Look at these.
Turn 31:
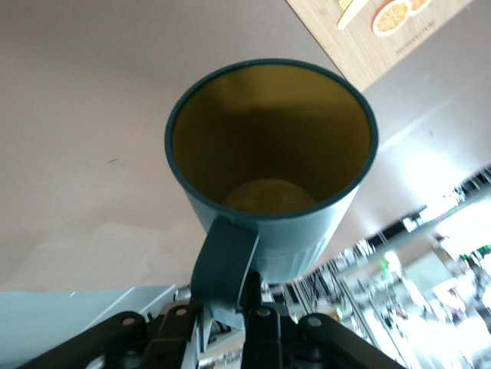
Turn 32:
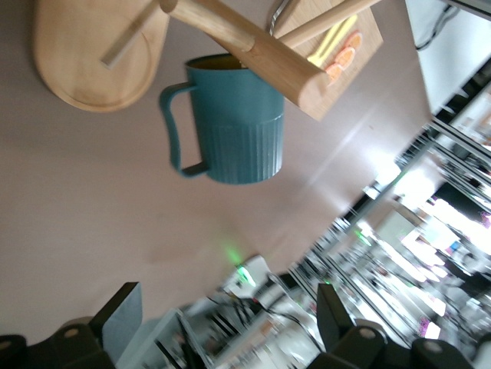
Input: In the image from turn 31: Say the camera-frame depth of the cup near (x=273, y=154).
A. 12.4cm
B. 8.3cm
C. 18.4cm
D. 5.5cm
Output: C
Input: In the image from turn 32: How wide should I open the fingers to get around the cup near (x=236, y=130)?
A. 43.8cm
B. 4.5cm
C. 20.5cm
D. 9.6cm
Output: D
